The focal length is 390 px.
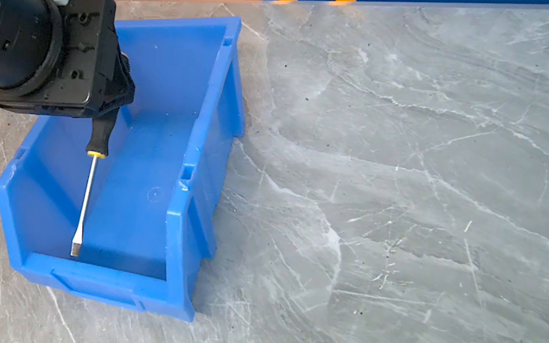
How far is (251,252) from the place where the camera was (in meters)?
0.35

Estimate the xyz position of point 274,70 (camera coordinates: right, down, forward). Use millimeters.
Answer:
(-5, -116, 485)

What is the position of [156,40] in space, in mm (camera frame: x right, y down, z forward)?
(-120, -124, 373)

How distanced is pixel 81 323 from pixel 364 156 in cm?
29.9

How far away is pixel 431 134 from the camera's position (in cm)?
41.7

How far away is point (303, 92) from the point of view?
1.511ft

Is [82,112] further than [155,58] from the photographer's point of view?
No

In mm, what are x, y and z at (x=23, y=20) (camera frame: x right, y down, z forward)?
(-125, -71, 170)

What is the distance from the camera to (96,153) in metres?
0.28

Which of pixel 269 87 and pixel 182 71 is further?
pixel 269 87

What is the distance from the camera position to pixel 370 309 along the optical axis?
0.32 metres

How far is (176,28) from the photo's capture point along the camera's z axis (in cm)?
36.0

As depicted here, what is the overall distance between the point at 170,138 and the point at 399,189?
9.20 inches

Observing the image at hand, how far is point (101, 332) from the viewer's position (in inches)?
12.05

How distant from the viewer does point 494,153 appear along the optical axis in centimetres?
40.2

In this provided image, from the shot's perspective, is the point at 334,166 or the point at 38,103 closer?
the point at 38,103

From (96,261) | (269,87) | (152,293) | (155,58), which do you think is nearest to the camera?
(152,293)

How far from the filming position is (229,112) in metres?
0.38

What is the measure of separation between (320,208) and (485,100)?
0.20m

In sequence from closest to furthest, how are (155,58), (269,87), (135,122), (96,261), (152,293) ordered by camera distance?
(152,293) < (96,261) < (155,58) < (135,122) < (269,87)

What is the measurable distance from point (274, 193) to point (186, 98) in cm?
14.4

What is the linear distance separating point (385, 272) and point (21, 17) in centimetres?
30.5

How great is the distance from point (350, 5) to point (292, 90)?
0.17 m
